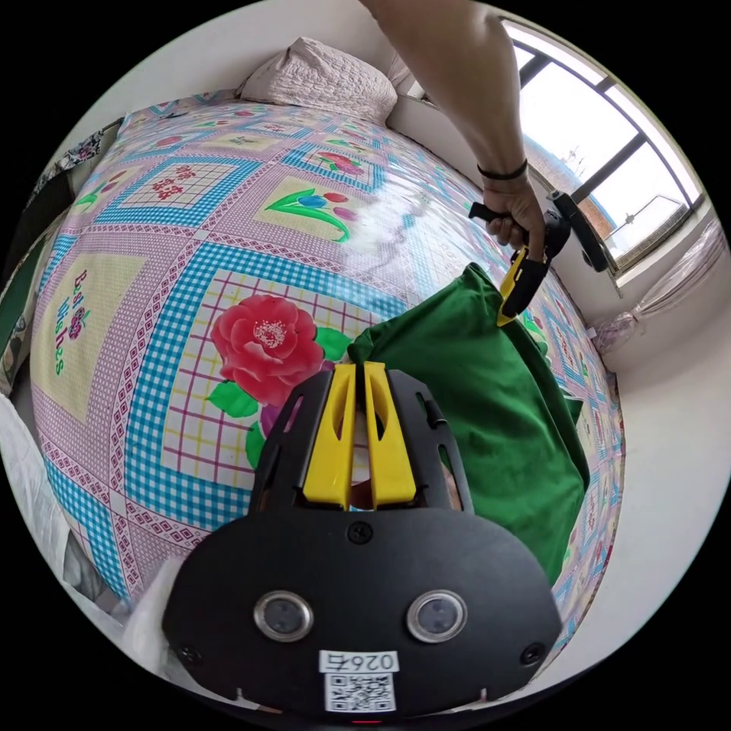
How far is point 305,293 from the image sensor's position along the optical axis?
235 mm

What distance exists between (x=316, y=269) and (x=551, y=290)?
133.8 centimetres

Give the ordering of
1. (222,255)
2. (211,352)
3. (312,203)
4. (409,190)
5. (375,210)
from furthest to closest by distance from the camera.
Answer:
1. (409,190)
2. (375,210)
3. (312,203)
4. (222,255)
5. (211,352)

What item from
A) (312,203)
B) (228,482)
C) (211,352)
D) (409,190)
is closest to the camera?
(228,482)

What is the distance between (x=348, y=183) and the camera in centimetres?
41.4

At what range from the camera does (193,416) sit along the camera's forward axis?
14.7 cm

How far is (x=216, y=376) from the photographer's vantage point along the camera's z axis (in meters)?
0.167

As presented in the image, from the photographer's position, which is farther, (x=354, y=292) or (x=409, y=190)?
(x=409, y=190)

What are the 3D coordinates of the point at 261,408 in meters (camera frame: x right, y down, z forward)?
(-0.093, 0.038, 0.175)

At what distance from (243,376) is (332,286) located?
0.152 m

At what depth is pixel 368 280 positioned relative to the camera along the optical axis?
0.290 m

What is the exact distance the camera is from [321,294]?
24.4 cm

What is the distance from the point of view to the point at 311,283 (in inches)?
9.66

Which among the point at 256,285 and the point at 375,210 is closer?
the point at 256,285

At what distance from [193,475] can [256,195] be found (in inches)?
16.53

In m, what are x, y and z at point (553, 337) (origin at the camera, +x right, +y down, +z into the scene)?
(0.678, -0.104, 0.593)

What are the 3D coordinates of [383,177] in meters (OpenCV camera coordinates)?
(0.056, -0.585, 0.519)

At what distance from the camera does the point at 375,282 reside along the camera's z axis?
295 mm

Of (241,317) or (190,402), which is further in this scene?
(241,317)

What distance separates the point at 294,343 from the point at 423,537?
0.200 m

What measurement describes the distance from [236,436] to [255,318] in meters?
0.117

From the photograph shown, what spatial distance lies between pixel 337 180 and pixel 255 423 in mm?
545

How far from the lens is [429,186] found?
67.1cm
